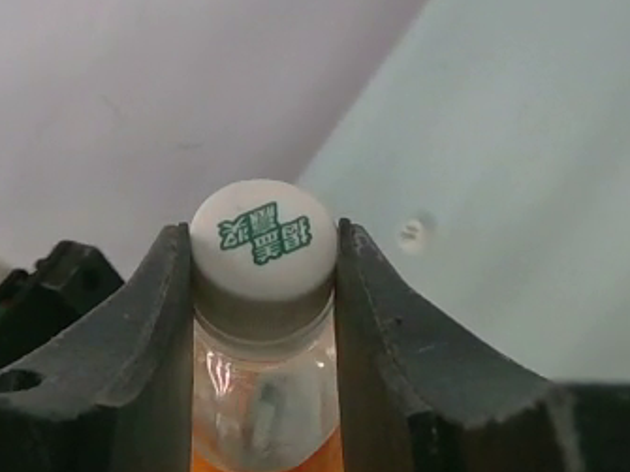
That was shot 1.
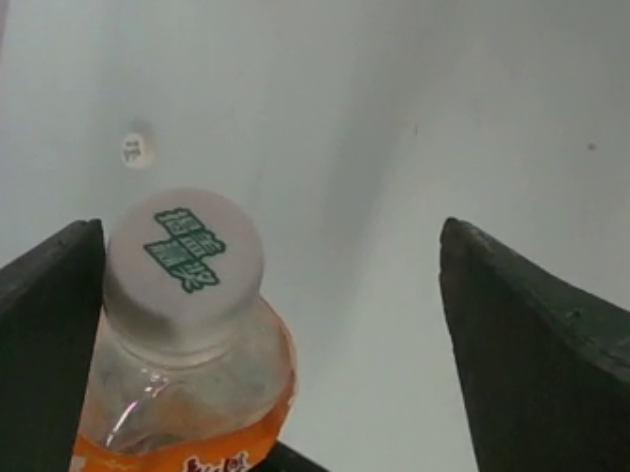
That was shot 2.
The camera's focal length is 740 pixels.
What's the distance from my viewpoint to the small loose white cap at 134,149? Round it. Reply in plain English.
The small loose white cap at 134,149 lies at roughly 24 inches from the camera.
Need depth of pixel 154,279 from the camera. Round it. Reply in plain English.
The camera sees pixel 154,279 at a depth of 5 inches.
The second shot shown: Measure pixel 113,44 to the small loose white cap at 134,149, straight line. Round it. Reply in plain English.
The small loose white cap at 134,149 lies at a distance from pixel 113,44 of about 4 inches.
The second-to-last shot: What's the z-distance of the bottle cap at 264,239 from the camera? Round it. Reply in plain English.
In camera coordinates, the bottle cap at 264,239 has a depth of 5 inches.
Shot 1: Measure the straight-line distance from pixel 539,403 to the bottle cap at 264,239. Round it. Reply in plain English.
The straight-line distance between pixel 539,403 and the bottle cap at 264,239 is 4 inches.
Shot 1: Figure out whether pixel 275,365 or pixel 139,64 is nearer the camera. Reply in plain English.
Comparing pixel 139,64 and pixel 275,365, the smaller distance from the camera belongs to pixel 275,365.
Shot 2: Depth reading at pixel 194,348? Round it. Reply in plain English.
From where the picture was taken, pixel 194,348 is about 6 inches away.
